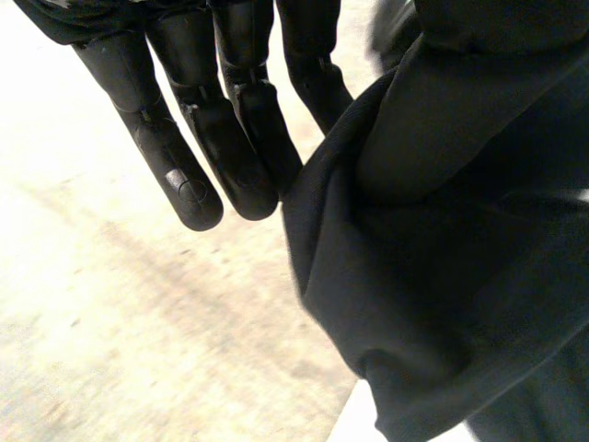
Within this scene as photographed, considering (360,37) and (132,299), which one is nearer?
(132,299)

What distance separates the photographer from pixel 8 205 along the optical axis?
2.137 feet

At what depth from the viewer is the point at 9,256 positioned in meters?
0.626

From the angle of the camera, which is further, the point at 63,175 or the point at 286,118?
the point at 286,118

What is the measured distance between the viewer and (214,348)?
0.664m

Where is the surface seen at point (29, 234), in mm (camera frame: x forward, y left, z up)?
(645, 479, -18)

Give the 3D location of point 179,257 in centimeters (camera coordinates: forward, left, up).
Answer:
(70.1, 22.6, -6.5)

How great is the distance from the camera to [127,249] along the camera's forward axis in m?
0.681

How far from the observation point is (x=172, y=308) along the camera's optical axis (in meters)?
0.668

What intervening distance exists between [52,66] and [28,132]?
163 mm

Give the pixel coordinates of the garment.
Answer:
(441, 259)

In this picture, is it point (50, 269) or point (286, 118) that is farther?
point (286, 118)

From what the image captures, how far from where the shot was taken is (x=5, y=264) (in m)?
0.620

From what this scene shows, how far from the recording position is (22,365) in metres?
0.581

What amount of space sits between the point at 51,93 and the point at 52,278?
1.276 ft

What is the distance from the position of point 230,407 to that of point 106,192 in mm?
468

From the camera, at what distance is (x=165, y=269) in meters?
0.687

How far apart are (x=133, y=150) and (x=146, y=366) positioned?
423 mm
